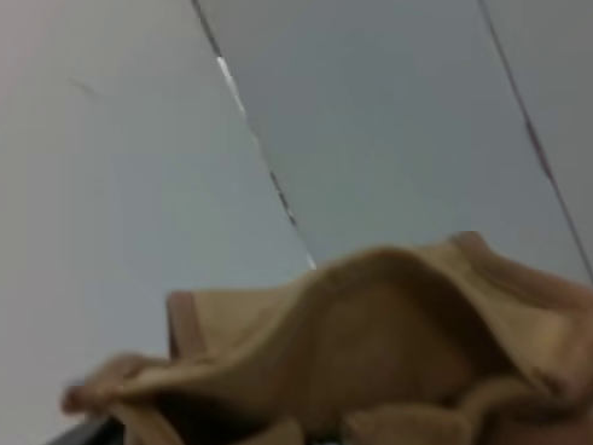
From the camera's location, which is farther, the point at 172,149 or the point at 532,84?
the point at 172,149

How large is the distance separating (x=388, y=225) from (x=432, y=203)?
0.263 ft

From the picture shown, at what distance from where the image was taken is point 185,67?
0.845 meters

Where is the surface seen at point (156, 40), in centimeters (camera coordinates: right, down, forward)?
(-15.8, -20.5, 83.2)

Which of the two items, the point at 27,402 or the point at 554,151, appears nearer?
the point at 554,151

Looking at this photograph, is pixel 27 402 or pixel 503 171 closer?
pixel 503 171

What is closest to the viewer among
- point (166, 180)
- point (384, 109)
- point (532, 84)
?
point (532, 84)

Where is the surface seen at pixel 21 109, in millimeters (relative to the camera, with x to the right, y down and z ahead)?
(-283, -116, 769)

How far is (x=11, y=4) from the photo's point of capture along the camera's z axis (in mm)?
771

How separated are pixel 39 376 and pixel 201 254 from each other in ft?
0.684

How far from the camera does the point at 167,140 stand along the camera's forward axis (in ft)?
2.726

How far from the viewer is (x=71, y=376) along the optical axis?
0.775m

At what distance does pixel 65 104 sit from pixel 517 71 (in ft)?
1.579

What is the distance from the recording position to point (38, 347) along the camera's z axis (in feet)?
2.503

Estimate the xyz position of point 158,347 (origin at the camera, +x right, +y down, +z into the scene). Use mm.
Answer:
(-151, 137, 814)

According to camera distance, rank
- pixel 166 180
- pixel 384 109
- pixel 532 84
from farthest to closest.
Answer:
pixel 166 180
pixel 384 109
pixel 532 84

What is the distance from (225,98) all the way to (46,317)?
31.3cm

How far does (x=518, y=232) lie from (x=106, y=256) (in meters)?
0.434

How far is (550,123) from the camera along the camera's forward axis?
526 millimetres

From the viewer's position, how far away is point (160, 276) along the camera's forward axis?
0.819 metres

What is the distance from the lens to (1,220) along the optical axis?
754 mm

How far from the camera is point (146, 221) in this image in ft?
2.676

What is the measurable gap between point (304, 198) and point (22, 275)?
312 mm
